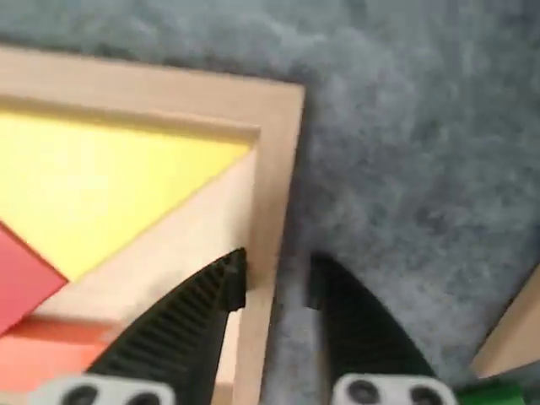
is point [223, 101] closer than 2 in to the camera
(yes/no) -> no
If you measured straight from point [196, 178] to point [263, 259] with a ruler, what would you get? -> 1.3 in
Which is farther out, point [271, 343] or point [472, 74]? -> point [271, 343]
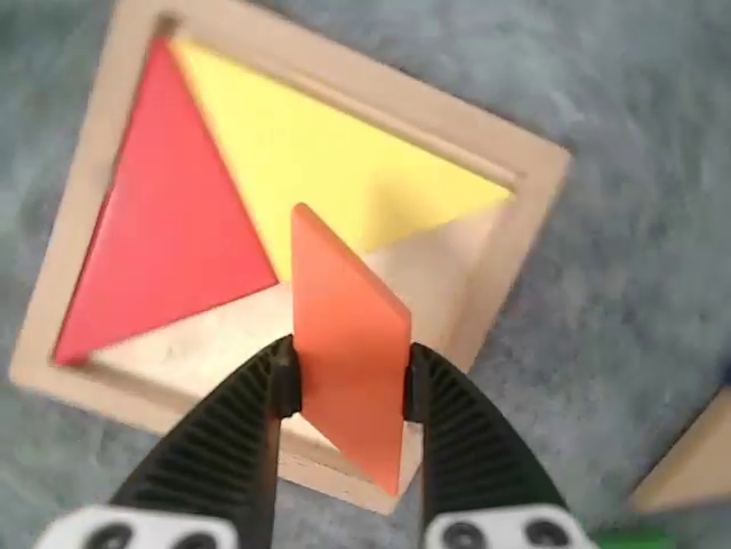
is point [287, 181] closer than 3 in to the camera
(yes/no) -> no
If you measured straight from point [248, 204] to point [35, 523] with a ruler, what would you get? -> 5.2 in
Which is farther out, point [35, 523] or point [275, 275]? -> point [35, 523]
